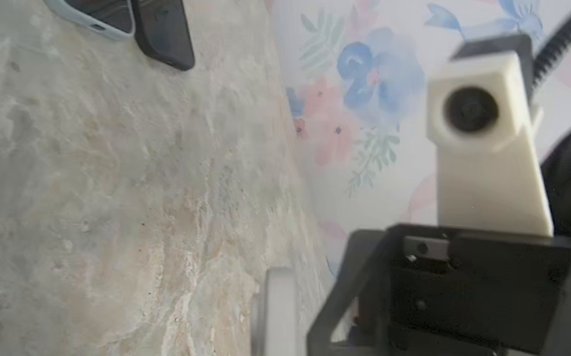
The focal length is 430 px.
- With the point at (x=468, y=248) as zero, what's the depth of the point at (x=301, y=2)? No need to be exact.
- roughly 59 centimeters
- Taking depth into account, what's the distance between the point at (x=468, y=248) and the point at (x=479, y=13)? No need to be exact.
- roughly 60 centimeters
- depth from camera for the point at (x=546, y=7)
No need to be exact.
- roughly 67 centimeters
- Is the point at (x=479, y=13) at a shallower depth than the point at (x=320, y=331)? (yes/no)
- no
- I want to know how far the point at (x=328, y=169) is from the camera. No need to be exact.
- roughly 77 centimeters
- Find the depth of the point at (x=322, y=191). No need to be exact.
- roughly 77 centimeters
